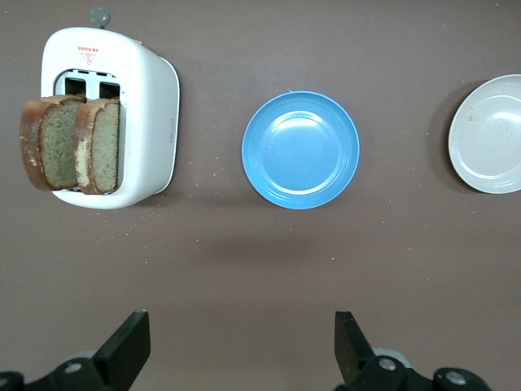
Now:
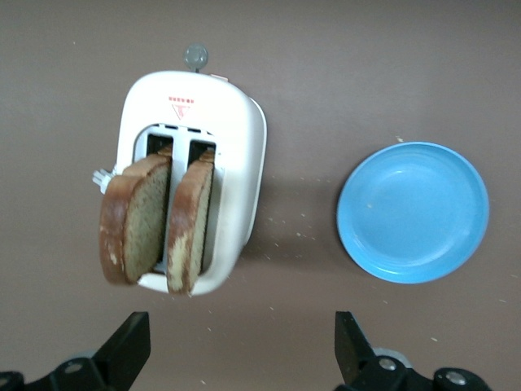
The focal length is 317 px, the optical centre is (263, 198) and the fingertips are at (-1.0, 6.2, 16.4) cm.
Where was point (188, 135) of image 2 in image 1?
[97, 78]
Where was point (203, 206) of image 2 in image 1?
[109, 130]
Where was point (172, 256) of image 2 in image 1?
[77, 156]
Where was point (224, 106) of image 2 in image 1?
[122, 53]
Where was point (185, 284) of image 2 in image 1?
[90, 180]
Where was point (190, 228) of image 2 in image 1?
[88, 134]
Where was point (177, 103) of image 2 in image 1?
[85, 51]
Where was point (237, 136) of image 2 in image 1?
[135, 77]
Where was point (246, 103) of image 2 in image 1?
[141, 52]
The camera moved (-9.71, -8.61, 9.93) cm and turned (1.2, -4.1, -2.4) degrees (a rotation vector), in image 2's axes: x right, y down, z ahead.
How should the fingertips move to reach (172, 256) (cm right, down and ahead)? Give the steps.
Same point in image 1: (77, 156)
Lens distortion: small
With the camera's turn undone = (77, 156) rotated by (-1.2, 4.1, 2.4) degrees = (108, 157)
Parallax in y = 157 - 256 = -99 px
Pixels from centre = 157 - 198 = -41 px
Depth = (focal length * move down - pixels from centre * move ahead) / parallax = (317 * (-8.61) - (-41) * 9.93) / (-99) = (-2729.37 - (-407.13)) / (-99) = -2322.24 / (-99) = 23.5 cm
Right of the camera = (x - centre x) * depth / focal length = (172 - 263) * 23.5 / 317 = -6.7 cm
Down from the camera = (y - centre y) * depth / focal length = (256 - 198) * 23.5 / 317 = 4.3 cm
From the fingertips = (right, down, depth) - fingertips = (-6.7, 4.3, 23.5) - (-1.0, 6.2, 16.4) = (-5.7, -1.9, 7.1) cm
Between the fingers? no
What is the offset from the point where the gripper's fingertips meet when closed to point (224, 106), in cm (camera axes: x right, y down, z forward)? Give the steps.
Same point in image 1: (122, 53)
Lens distortion: small
With the camera's turn undone = (122, 53) rotated by (-1.2, 4.1, 2.4) degrees = (155, 60)
Parallax in x = 155 - 224 = -69 px
Pixels from centre = 155 - 263 = -108 px
Depth = (focal length * move right - pixels from centre * move ahead) / parallax = (317 * (-9.71) - (-108) * 9.93) / (-69) = (-3078.07 - (-1072.44)) / (-69) = -2005.63 / (-69) = 29.1 cm
Right of the camera: about -3.6 cm
Down from the camera: about -8.6 cm
From the fingertips = (right, down, depth) - fingertips = (-3.6, -8.6, 29.1) - (-1.0, 6.2, 16.4) = (-2.6, -14.8, 12.7) cm
Between the fingers? no
